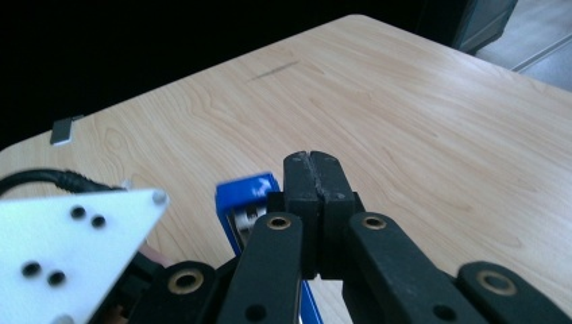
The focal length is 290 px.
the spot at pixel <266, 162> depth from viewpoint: 30.3 cm.
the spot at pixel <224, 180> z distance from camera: 29.0 cm.
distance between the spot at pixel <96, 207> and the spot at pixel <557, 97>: 46.9 cm.
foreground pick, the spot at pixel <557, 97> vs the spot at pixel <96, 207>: The spot at pixel <96, 207>.
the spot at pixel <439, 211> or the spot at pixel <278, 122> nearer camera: The spot at pixel <439, 211>.
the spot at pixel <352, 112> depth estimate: 35.0 cm.
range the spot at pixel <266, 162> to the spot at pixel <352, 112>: 12.5 cm.
